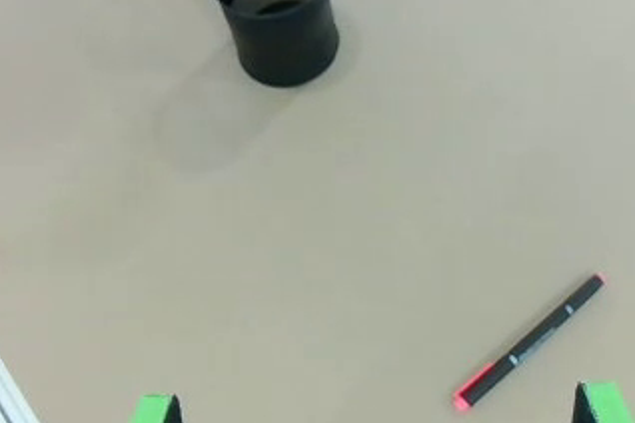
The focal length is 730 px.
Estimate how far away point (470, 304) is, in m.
0.49
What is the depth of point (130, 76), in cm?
56.9
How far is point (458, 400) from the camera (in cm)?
46.3
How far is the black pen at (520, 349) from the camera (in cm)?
50.4
